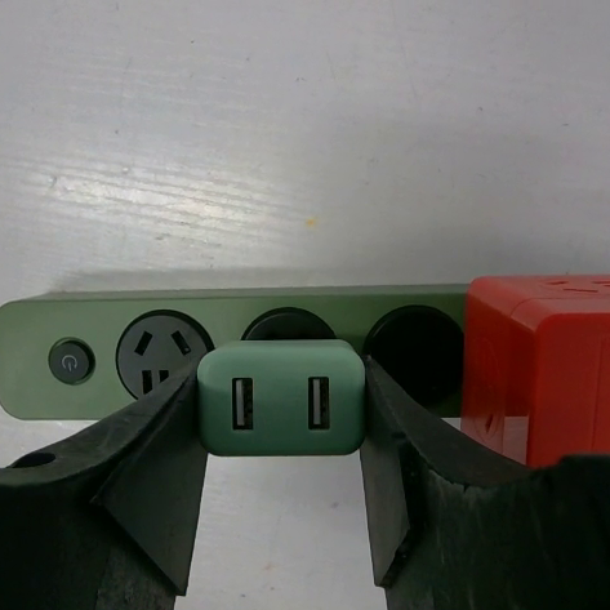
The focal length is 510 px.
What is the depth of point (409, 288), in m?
0.195
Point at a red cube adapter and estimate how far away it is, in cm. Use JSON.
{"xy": [583, 368], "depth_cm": 12.1}
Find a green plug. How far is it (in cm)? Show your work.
Position in the image: (281, 400)
Endpoints: (280, 341), (280, 455)
Apparent size = 455 - 341 = 114 px
True size ≈ 2.8 cm
Distance = focal length * true size / apparent size = 510 * 2.8 / 114 = 12.5 cm
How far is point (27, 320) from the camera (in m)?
0.183
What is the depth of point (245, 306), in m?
0.181
